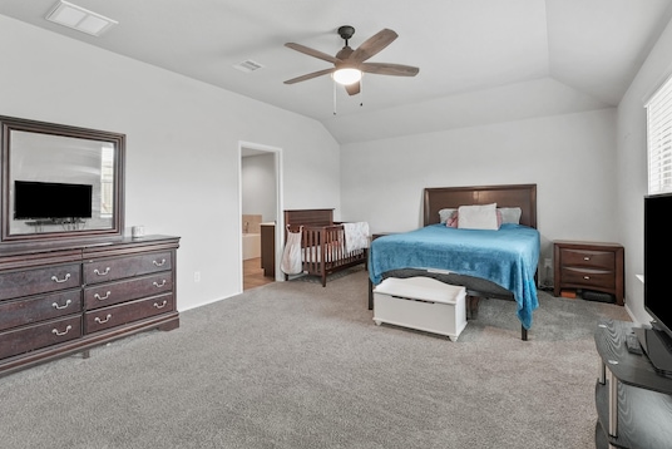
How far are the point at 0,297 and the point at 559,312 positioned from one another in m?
4.79

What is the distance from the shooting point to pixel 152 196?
351cm

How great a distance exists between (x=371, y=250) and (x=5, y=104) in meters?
3.37

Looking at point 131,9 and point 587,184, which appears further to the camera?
point 587,184

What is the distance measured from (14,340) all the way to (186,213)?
1.85 meters

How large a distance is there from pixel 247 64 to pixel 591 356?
3993 millimetres

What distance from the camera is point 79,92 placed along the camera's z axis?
9.72 ft

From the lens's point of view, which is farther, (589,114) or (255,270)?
(255,270)

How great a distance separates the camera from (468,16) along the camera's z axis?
2596 millimetres

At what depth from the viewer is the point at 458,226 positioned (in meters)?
4.82

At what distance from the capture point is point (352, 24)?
2647 mm

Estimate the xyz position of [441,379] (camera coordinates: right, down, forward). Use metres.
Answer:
(0.70, 1.02, 2.31)

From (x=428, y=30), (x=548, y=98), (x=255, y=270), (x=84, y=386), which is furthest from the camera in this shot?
(x=255, y=270)

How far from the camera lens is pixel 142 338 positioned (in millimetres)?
3052

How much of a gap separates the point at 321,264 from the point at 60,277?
299 cm

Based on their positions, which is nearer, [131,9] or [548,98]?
[131,9]

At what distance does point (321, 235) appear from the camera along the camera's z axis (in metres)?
4.84

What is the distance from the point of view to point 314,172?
5907 mm

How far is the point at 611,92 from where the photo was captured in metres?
3.76

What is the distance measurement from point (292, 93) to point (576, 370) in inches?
162

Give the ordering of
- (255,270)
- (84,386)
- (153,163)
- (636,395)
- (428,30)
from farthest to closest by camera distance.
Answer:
(255,270), (153,163), (428,30), (84,386), (636,395)

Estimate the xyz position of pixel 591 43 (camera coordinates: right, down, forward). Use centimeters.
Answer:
(214, -153, 279)

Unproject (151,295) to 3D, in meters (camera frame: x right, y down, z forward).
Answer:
(-1.68, 0.64, 3.08)
